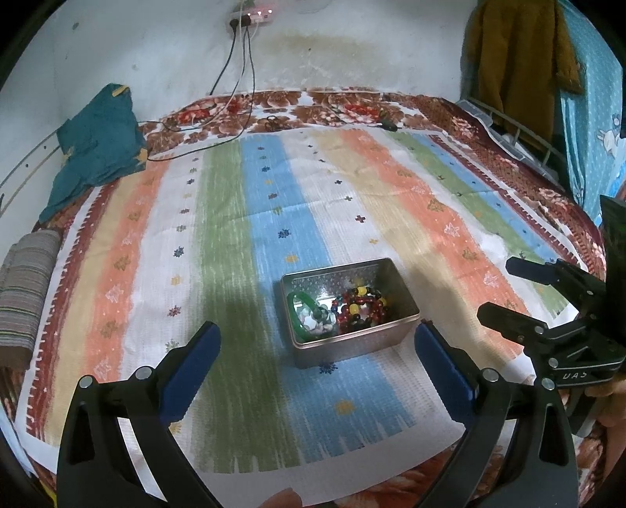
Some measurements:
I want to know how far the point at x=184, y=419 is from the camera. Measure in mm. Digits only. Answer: 194
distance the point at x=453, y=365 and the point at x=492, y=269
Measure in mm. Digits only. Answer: 415
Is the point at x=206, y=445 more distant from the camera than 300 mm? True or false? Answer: false
